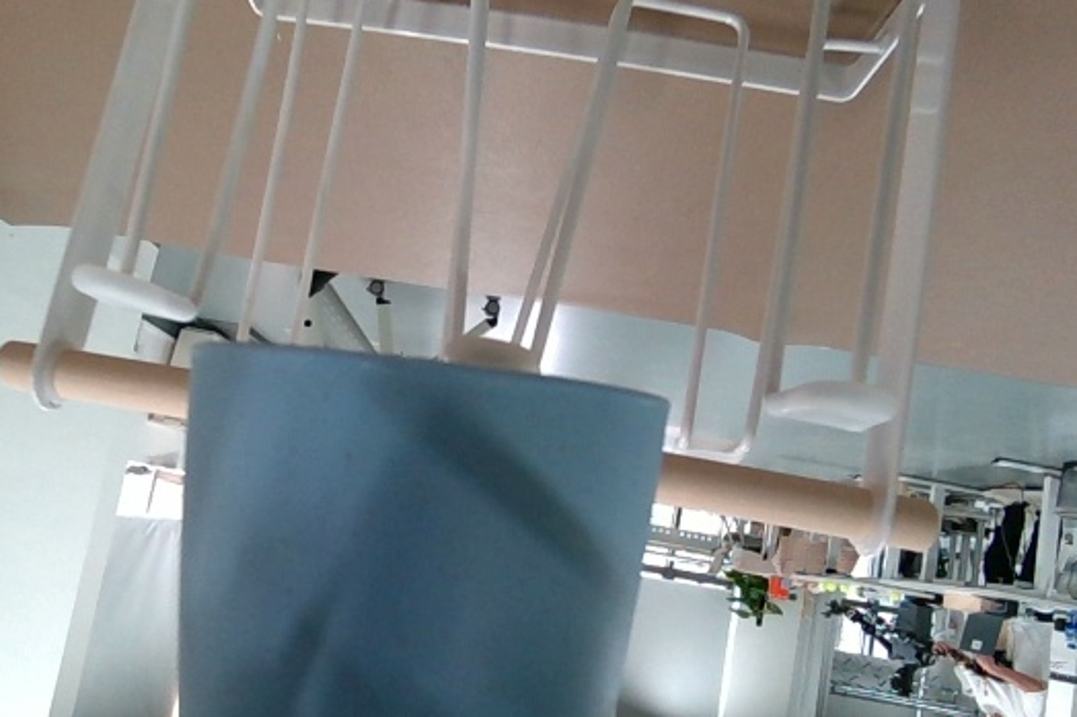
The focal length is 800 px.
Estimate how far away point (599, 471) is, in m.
0.10
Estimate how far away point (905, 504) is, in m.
0.20
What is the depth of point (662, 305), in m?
0.58
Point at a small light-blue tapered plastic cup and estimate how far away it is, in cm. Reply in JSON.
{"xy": [414, 535], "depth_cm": 9.6}
